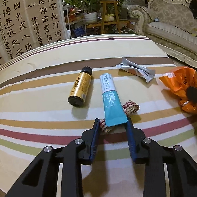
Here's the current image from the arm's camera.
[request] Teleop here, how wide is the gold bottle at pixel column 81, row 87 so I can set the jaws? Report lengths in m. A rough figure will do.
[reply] 0.02 m
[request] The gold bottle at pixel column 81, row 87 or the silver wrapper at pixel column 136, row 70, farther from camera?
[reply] the silver wrapper
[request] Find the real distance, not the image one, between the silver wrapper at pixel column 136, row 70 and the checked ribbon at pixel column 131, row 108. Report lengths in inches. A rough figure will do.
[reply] 3 in
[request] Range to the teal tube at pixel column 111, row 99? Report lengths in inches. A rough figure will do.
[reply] 5 in
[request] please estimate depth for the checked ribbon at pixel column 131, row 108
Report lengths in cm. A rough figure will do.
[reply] 13 cm
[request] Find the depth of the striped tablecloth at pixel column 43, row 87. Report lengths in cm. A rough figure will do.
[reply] 17 cm
